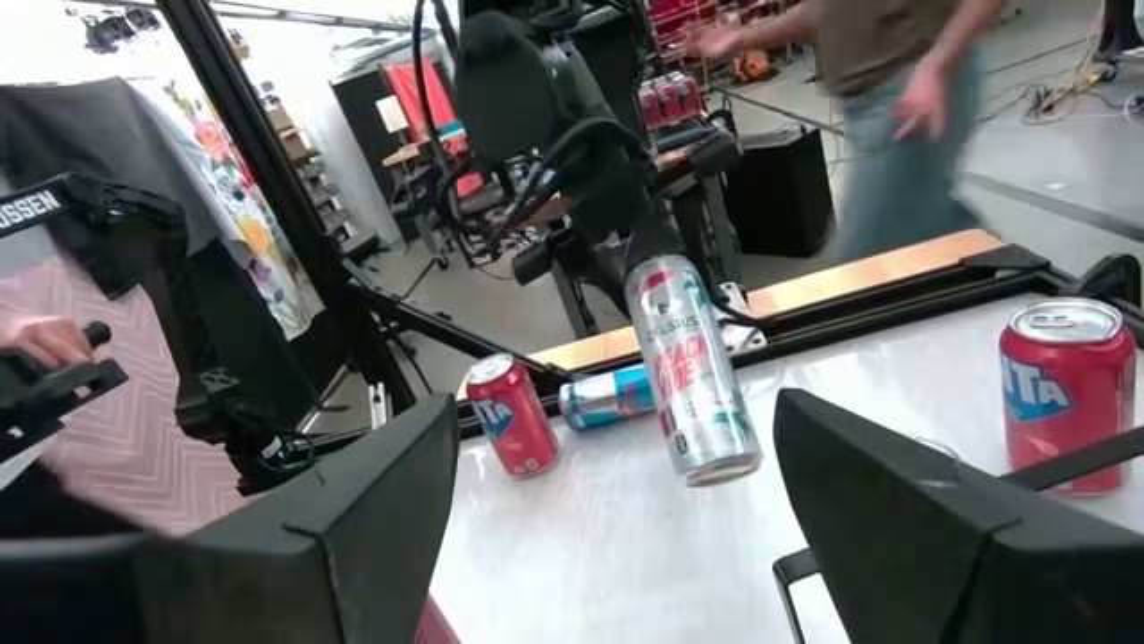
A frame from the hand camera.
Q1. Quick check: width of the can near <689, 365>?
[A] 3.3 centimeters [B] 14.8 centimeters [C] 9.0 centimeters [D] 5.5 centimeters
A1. [D]

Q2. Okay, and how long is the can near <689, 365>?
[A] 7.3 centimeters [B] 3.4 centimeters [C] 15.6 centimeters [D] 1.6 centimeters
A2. [C]

